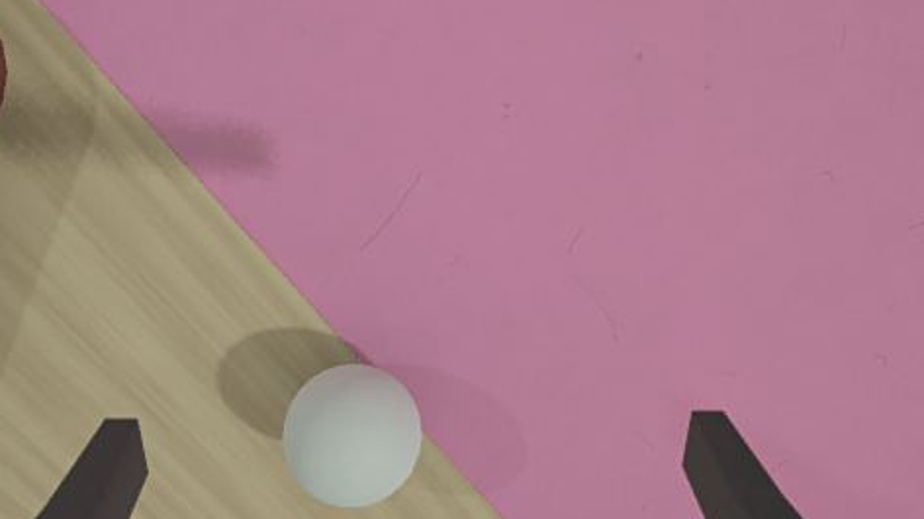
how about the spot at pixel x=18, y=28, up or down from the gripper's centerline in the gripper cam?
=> up
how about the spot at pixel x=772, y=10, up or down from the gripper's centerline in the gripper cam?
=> up
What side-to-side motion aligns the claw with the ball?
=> 1.7 centimetres to the left
